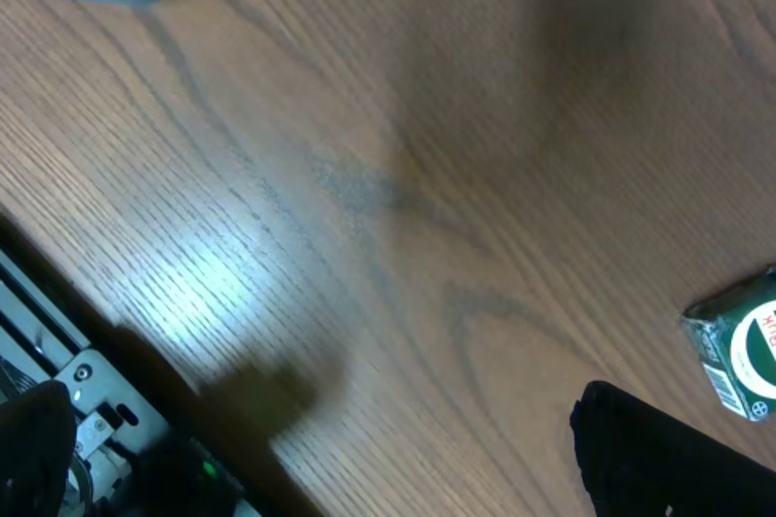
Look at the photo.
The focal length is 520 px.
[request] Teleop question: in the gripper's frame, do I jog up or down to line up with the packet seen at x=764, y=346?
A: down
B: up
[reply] A
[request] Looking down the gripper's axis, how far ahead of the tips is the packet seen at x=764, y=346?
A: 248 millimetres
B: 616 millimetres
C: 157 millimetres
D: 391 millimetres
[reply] C
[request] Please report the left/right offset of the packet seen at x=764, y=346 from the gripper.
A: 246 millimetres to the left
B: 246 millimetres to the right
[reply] B
